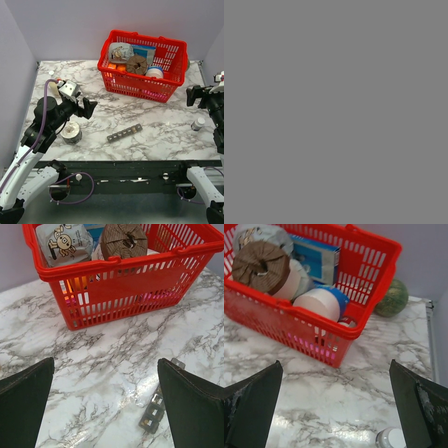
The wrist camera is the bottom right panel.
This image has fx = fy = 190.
Horizontally, the small white bottle at pixel [391, 439] is offset from the gripper to the right.
The distance between the camera and the small white bottle at pixel [391, 439] comes out to 38 cm.
